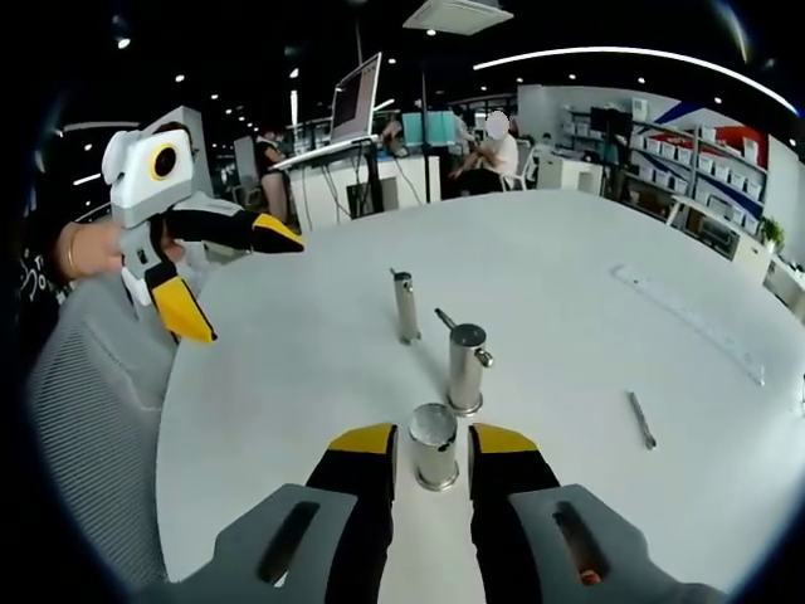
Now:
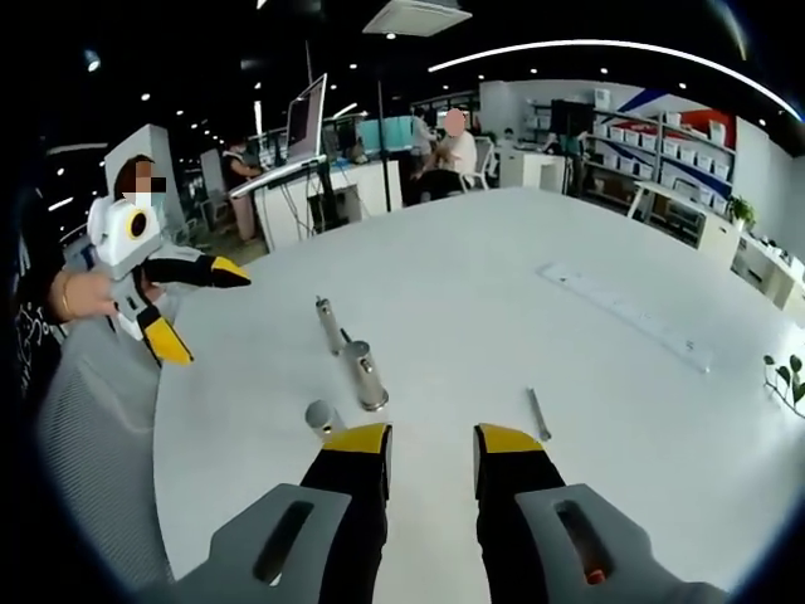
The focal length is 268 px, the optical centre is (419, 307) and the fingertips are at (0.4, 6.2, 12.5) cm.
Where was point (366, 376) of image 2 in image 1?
[473, 372]
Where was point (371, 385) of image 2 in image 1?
[470, 385]
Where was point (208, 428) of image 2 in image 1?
[226, 416]
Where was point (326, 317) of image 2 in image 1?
[404, 295]
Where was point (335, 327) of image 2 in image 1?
[411, 310]
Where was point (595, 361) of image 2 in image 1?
[678, 366]
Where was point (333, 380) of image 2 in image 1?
[404, 374]
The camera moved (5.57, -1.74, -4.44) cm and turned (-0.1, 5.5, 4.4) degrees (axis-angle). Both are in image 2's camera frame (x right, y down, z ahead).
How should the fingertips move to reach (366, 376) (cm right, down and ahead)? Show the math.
In image 1: (473, 372)
Lens distortion: small
With the camera's turn undone = (473, 372) rotated by (0.1, -5.5, -4.4) degrees = (451, 367)
Disparity in x = 451 - 366 = 85 px
Pixels from centre = 451 - 419 = 32 px
Depth = (focal length * move right - pixels from centre * move ahead) / disparity = (268 * 5.57 - 32 * (-4.44)) / 85 = (1492.76 - (-142.08)) / 85 = 1634.84 / 85 = 19.2 cm
Right of the camera: about -3.9 cm
Down from the camera: about 5.2 cm
From the fingertips = (right, down, depth) - fingertips = (-3.9, 5.2, 19.2) - (0.4, 6.2, 12.5) = (-4.3, -1.0, 6.7) cm
Between the fingers? no
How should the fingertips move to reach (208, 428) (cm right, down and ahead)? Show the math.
In image 1: (226, 416)
Lens distortion: too large to triangulate
Depth by eye: about 18.7 cm
Right of the camera: about -21.6 cm
Down from the camera: about 12.3 cm
From the fingertips = (right, down, depth) - fingertips = (-21.6, 12.3, 18.7) - (0.4, 6.2, 12.5) = (-22.0, 6.1, 6.2) cm
Between the fingers? no
